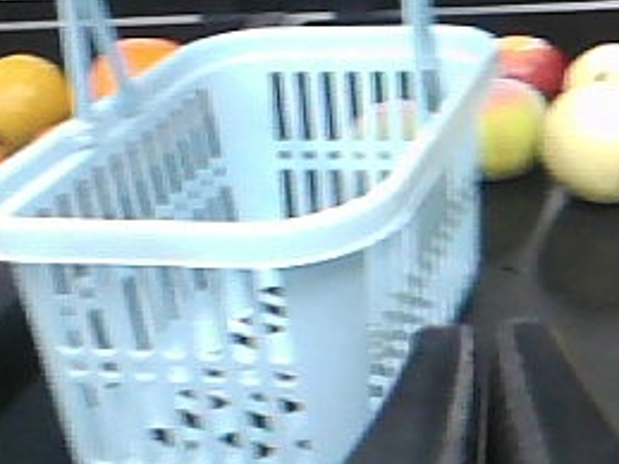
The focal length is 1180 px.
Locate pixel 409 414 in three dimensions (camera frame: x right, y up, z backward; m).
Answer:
(0.008, -0.015, -0.099)

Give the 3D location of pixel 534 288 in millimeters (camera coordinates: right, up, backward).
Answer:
(133, -34, -704)

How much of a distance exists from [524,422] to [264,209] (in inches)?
26.40

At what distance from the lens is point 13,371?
0.64 meters

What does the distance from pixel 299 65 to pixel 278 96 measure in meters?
0.04

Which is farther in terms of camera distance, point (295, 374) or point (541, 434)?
point (295, 374)

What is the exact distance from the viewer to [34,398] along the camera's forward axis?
65.0cm

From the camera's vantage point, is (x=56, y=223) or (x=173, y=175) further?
(x=173, y=175)

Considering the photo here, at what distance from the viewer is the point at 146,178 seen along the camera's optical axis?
0.67m

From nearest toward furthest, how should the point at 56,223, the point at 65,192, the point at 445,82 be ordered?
the point at 56,223 < the point at 65,192 < the point at 445,82

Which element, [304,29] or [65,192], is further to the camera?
[304,29]

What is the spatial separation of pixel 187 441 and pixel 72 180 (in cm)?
14.3

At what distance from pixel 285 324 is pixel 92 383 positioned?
104 millimetres

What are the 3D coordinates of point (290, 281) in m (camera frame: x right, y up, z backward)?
(-0.008, -0.020, -0.486)

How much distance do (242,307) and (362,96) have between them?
250 mm

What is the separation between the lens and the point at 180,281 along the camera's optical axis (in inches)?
19.81

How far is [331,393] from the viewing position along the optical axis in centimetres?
51.8

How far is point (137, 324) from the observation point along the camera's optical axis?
1.751 ft

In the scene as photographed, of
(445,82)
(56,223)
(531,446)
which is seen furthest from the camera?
(445,82)

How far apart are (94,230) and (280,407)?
0.11m

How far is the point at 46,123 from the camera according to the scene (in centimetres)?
100.0

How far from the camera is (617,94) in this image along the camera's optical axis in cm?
76.8

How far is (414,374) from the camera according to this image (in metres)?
0.10
